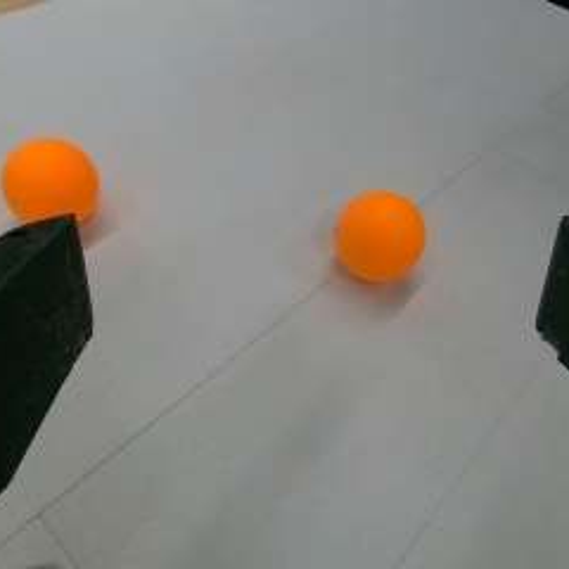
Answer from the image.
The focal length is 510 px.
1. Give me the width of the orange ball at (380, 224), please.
38 millimetres
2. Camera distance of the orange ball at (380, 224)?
Approximately 212 millimetres.
